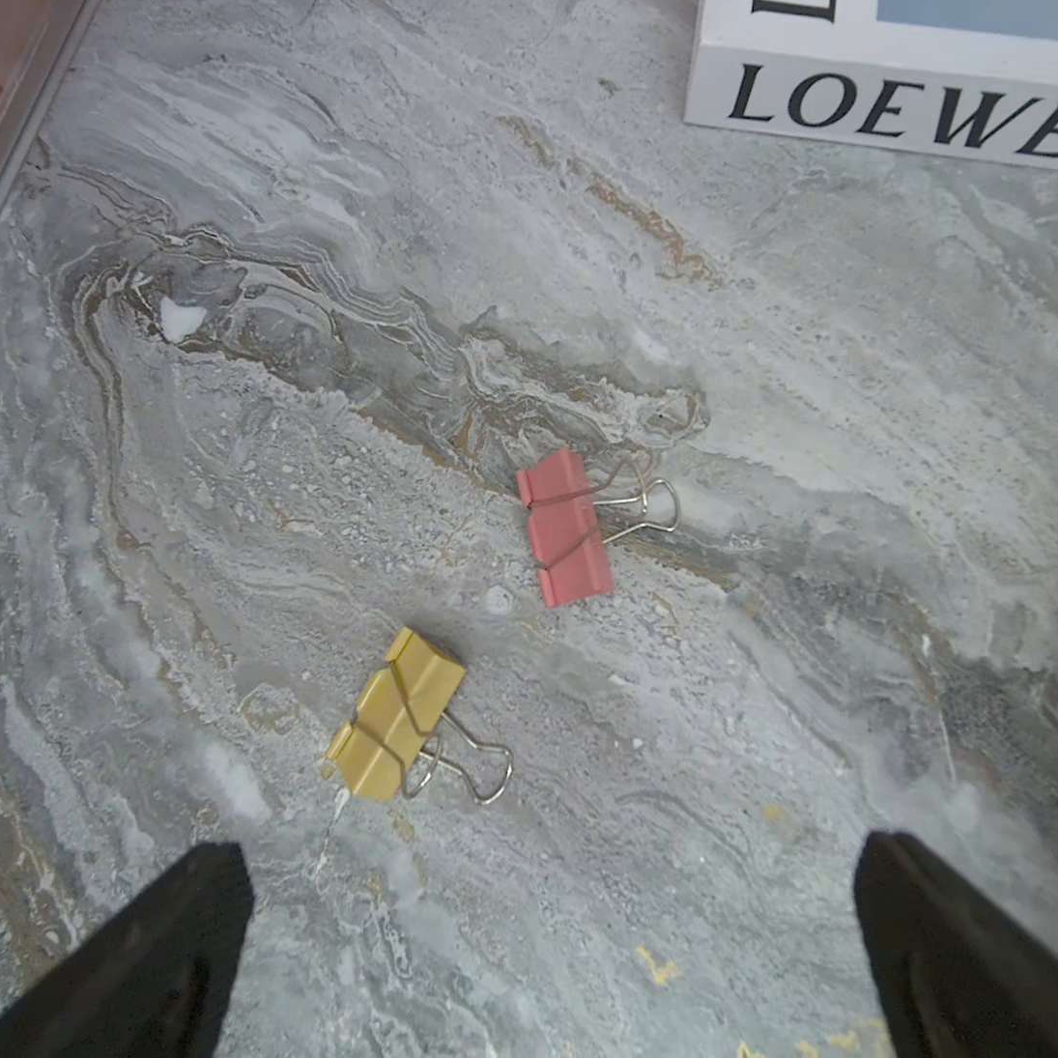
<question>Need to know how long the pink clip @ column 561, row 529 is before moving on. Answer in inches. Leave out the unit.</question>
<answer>2.0</answer>
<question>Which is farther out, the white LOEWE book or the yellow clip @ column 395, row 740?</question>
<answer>white LOEWE book</answer>
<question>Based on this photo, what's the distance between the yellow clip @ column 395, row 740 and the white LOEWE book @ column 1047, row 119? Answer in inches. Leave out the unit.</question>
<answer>12.9</answer>
